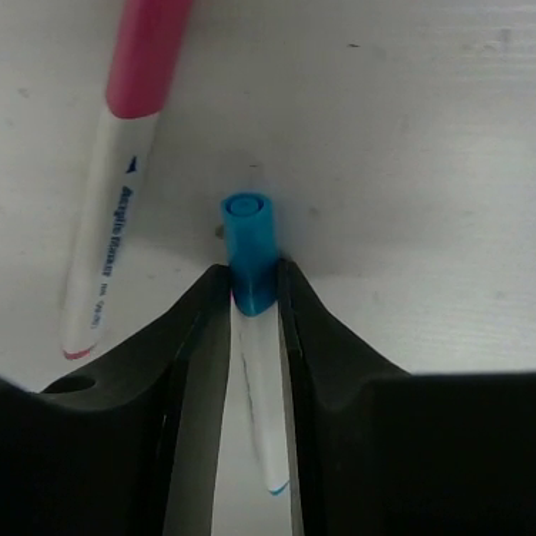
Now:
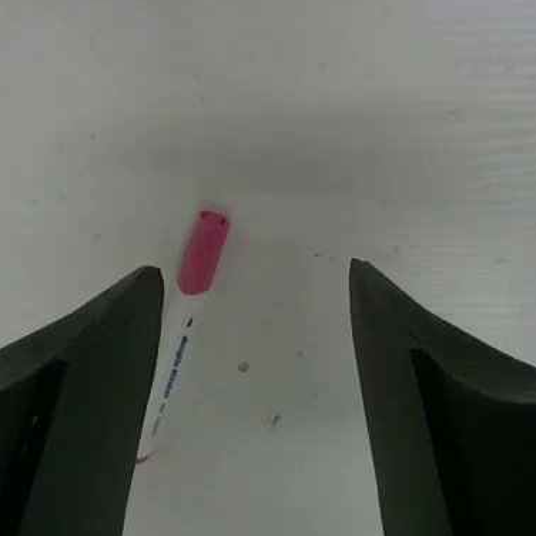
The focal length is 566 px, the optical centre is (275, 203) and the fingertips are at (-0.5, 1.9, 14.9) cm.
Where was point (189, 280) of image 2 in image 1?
[124, 94]
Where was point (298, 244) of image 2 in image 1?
[324, 25]
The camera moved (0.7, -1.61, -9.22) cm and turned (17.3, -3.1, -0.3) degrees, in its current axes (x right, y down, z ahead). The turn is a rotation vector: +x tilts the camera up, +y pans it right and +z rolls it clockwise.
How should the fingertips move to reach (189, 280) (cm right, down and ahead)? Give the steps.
Match in image 1: (124, 94)
Lens distortion: small
Corrected for the turn = (124, 94) rotated by (-17.3, 3.1, 0.3) degrees = (158, 266)
Disparity in x = 158 - 189 = -31 px
Pixels from centre = 158 - 275 = -117 px
Depth = (focal length * move right - pixels from centre * move ahead) / disparity = (566 * 0.7 - (-117) * (-9.22)) / (-31) = (396.2 - 1078.74) / (-31) = -682.54 / (-31) = 22.0 cm
Right of the camera = (x - centre x) * depth / focal length = (189 - 275) * 22.0 / 566 = -3.3 cm
Down from the camera = (y - centre y) * depth / focal length = (280 - 203) * 22.0 / 566 = 3.0 cm
From the fingertips = (right, down, depth) - fingertips = (-3.3, 3.0, 22.0) - (-0.5, 1.9, 14.9) = (-2.8, 1.1, 7.1) cm
If I closed now, would that point be between the fingertips? no
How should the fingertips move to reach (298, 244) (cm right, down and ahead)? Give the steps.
Match in image 1: (324, 25)
Lens distortion: small
Corrected for the turn = (324, 25) rotated by (-17.3, 3.1, 0.3) degrees = (353, 201)
Disparity in x = 353 - 298 = 55 px
Pixels from centre = 353 - 275 = 78 px
Depth = (focal length * move right - pixels from centre * move ahead) / disparity = (566 * 0.7 - 78 * (-9.22)) / 55 = (396.2 - (-719.16)) / 55 = 1115.36 / 55 = 20.3 cm
Right of the camera = (x - centre x) * depth / focal length = (298 - 275) * 20.3 / 566 = 0.8 cm
Down from the camera = (y - centre y) * depth / focal length = (244 - 203) * 20.3 / 566 = 1.5 cm
From the fingertips = (right, down, depth) - fingertips = (0.8, 1.5, 20.3) - (-0.5, 1.9, 14.9) = (1.3, -0.4, 5.4) cm
If I closed now, would that point be between the fingertips? no
